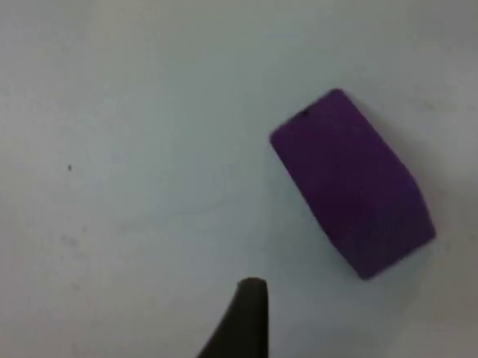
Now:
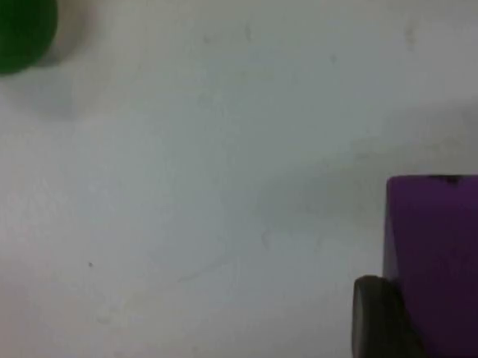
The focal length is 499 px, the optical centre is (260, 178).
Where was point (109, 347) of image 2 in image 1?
[52, 273]
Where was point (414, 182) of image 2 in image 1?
moved
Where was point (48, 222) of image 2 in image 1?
[21, 86]
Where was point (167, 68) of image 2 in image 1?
out of view
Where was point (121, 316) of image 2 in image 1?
[80, 239]
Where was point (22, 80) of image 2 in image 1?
out of view
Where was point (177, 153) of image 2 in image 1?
[220, 50]
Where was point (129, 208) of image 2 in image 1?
[133, 103]
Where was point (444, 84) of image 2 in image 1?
out of view
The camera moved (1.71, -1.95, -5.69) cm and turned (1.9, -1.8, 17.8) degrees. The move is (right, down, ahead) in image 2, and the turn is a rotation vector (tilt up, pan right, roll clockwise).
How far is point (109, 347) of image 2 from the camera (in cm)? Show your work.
Same point in image 1: (52, 273)
Lens distortion: small
Without the rotation = (52, 273) rotated by (-1.9, 1.8, -17.8) degrees = (109, 345)
Parallax in y = 345 - 347 = -2 px, too small to triangulate
Estimated depth ≈ 23.1 cm
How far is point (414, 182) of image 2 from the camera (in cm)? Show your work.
Same point in image 1: it moved, so can't triangulate
Estimated depth ≈ 12.6 cm
